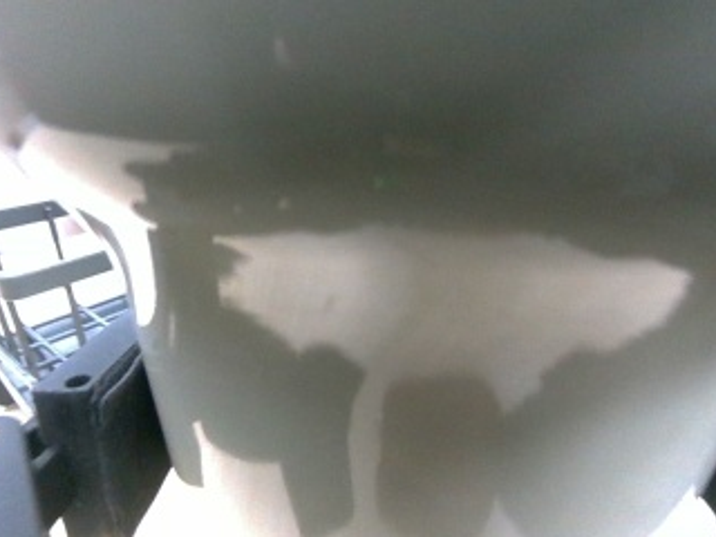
Question: Need depth of the basket @ (21, 278) from the camera. [millimeters] Reply in plain English.
Answer: The range from the camera to the basket @ (21, 278) is 166 mm.

Question: Need depth of pixel (146, 394) from the camera. [millimeters] Reply in plain English.
Answer: The range from the camera to pixel (146, 394) is 72 mm.

Question: Need depth of pixel (104, 381) from the camera. [millimeters] Reply in plain English.
Answer: The range from the camera to pixel (104, 381) is 66 mm.

Question: Need depth of pixel (83, 262) from the camera. [millimeters] Reply in plain English.
Answer: The range from the camera to pixel (83, 262) is 181 mm.

